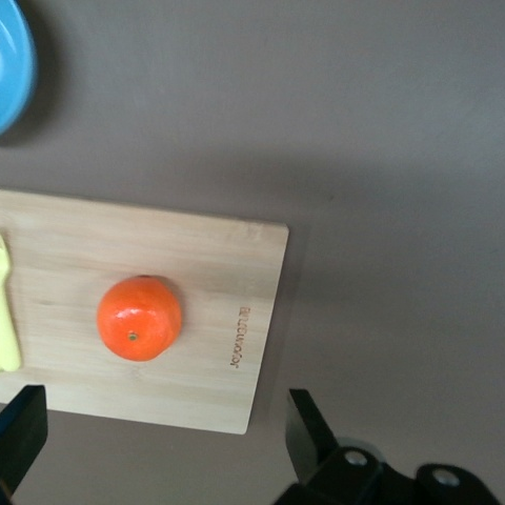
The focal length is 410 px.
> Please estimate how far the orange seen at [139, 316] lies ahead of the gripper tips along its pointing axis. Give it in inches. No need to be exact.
7 inches
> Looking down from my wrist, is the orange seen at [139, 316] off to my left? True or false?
True
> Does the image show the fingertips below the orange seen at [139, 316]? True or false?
True
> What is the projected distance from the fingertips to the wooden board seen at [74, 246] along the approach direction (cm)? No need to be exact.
23 centimetres
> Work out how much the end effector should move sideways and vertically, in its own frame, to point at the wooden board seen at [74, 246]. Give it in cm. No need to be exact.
10 centimetres left; 5 centimetres up
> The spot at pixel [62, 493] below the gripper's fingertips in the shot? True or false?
True
